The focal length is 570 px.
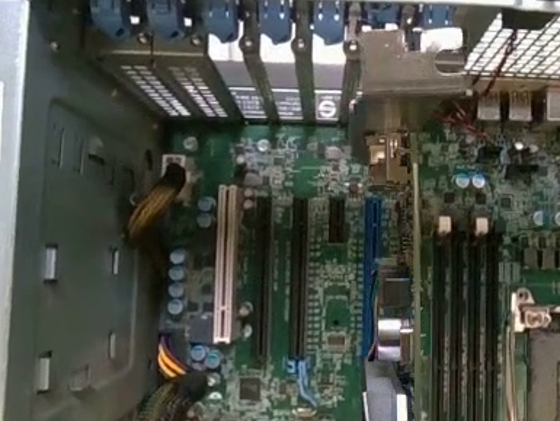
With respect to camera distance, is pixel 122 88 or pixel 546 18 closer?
pixel 546 18

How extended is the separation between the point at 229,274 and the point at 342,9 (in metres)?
0.160

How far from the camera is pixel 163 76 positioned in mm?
257

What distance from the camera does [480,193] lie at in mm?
323

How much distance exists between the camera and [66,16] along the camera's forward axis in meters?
0.216

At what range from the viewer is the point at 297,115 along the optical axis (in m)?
0.318

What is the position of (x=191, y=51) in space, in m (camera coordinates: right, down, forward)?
(-0.034, -0.061, 0.228)

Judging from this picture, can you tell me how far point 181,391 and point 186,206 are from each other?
0.114m

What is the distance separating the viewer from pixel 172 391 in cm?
25.1

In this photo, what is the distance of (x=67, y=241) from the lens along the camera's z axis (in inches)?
8.92

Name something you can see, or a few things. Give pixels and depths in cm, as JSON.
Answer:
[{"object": "motherboard", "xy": [345, 348], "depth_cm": 32.0}]

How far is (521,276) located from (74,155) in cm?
24.1

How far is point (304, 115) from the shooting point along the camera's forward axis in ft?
1.040

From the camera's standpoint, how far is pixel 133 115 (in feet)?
0.963

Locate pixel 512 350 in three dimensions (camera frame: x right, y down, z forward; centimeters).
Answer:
(13.2, 7.9, 31.0)

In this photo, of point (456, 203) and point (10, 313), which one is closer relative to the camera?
point (10, 313)

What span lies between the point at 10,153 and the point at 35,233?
2.8cm

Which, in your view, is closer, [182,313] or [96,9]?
[96,9]
